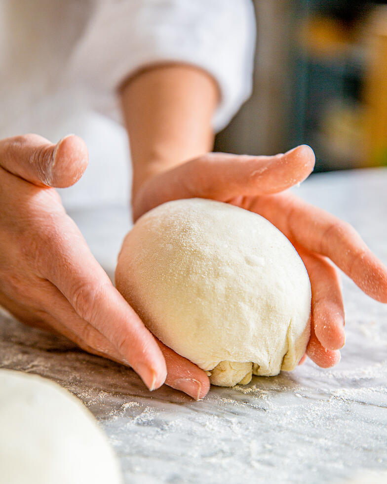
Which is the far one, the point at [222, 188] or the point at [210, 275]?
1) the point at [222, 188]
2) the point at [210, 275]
1
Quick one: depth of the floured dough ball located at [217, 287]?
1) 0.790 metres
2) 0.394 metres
2
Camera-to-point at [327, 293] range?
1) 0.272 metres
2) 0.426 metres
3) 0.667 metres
2
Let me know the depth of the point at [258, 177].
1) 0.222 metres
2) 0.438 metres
2
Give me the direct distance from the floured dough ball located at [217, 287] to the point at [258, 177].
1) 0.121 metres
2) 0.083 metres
2
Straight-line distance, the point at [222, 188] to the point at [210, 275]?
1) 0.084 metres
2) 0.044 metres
1
